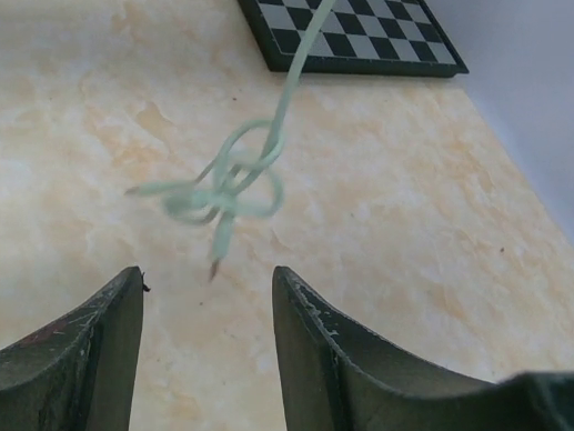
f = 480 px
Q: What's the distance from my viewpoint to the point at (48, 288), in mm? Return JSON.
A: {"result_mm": 294}
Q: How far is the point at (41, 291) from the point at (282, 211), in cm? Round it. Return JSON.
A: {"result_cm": 21}
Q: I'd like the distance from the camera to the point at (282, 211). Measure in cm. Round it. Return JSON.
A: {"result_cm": 42}
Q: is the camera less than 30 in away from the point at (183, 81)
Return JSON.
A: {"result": true}
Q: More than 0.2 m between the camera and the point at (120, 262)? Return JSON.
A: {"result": true}
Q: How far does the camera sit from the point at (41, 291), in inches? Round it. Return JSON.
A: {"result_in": 11}
